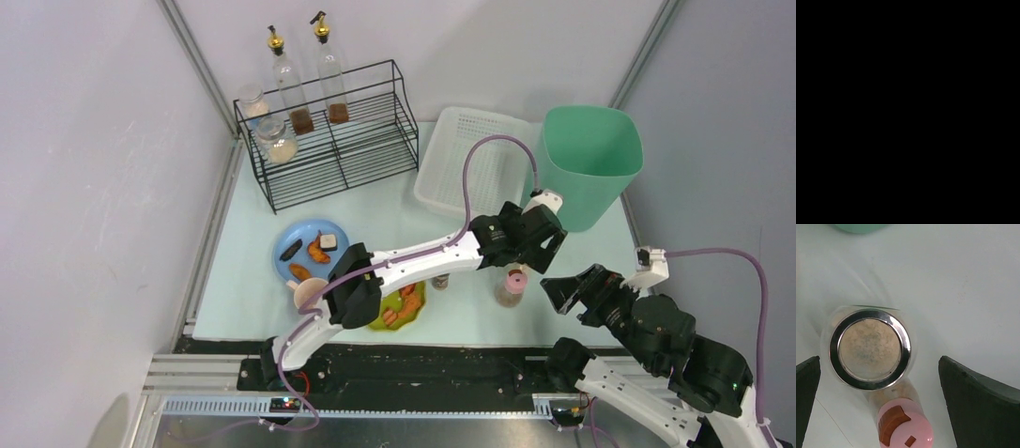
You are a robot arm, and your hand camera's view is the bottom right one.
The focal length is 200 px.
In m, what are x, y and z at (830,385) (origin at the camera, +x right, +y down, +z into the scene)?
(-0.103, 0.065, 0.255)

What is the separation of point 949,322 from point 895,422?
16.2cm

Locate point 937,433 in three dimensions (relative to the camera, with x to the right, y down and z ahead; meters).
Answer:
(0.040, 0.137, 0.288)

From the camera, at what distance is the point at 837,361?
0.517ft

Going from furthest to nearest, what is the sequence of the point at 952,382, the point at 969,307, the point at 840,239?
the point at 969,307, the point at 840,239, the point at 952,382

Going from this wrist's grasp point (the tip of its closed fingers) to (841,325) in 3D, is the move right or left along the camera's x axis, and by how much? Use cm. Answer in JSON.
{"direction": "left", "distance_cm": 3.2}

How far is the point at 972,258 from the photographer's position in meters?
0.287

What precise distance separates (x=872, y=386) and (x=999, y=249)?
0.849 ft

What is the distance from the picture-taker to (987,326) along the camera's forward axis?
0.971 ft

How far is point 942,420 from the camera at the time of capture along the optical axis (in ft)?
0.948

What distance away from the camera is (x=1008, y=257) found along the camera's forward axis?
11.73 inches

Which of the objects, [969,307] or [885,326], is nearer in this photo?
[885,326]

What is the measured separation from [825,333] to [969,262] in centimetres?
21.7

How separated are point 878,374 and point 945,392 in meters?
0.058

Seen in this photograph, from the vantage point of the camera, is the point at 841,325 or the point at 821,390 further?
the point at 821,390

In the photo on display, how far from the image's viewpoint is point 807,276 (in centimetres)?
24.4

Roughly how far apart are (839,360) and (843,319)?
34 millimetres

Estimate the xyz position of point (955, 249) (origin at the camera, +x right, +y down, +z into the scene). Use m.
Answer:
(0.063, -0.117, 0.282)

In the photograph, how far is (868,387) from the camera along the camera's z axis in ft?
0.535

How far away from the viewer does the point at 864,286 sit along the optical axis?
259 millimetres

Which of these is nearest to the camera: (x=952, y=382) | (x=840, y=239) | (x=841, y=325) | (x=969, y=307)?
(x=952, y=382)

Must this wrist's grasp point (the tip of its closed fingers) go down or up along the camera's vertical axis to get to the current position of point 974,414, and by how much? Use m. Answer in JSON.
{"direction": "down", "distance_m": 0.017}

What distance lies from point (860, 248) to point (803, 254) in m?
0.074

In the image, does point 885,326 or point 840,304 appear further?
point 840,304

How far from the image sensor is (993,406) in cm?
8.2

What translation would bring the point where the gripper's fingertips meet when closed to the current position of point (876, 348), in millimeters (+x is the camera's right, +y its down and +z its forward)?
(-7, -8, 27)

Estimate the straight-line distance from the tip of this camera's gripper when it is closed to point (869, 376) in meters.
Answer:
0.026
